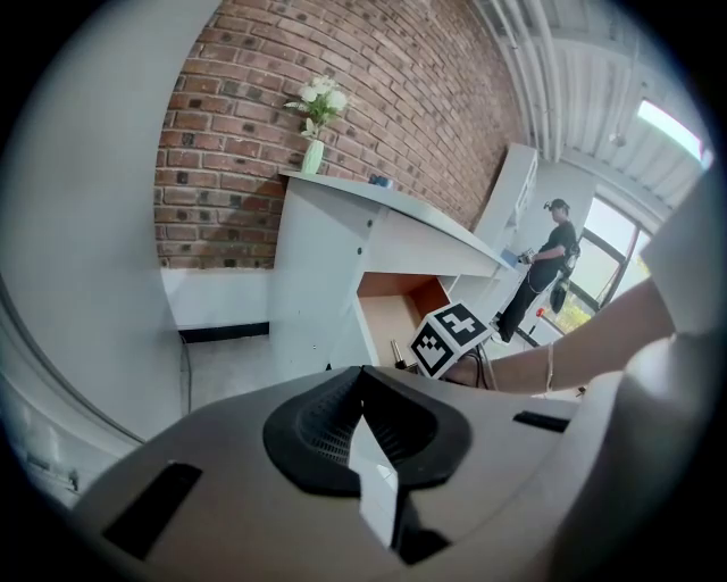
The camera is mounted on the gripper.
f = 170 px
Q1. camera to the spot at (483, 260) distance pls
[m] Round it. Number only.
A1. 0.46

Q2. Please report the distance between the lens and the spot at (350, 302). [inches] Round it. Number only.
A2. 9

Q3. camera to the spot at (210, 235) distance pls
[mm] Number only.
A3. 455

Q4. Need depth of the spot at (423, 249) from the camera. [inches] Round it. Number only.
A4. 9

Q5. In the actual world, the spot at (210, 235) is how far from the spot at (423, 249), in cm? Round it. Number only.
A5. 65

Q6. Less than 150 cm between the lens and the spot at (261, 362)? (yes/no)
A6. yes

